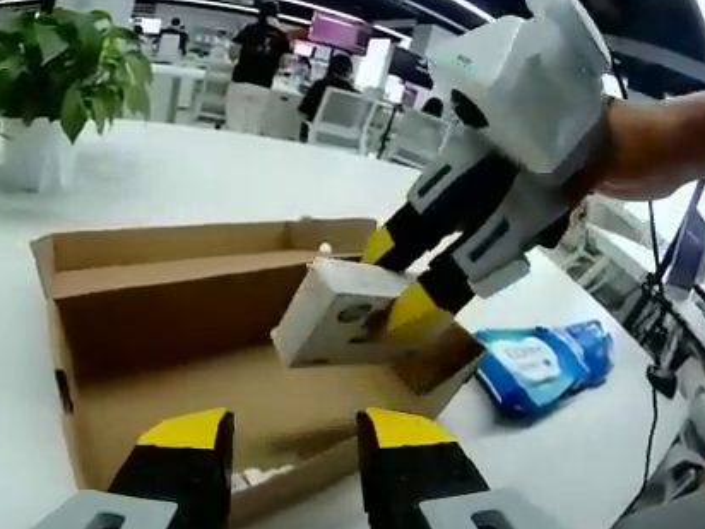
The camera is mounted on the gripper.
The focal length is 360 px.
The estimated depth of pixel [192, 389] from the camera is 10.0 in.
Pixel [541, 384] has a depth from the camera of 14.0 in.
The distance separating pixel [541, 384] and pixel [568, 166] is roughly 12.0 in.
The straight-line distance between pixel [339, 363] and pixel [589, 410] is 15.8 in.
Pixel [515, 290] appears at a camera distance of 25.1 in.
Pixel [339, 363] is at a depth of 8.7 in.
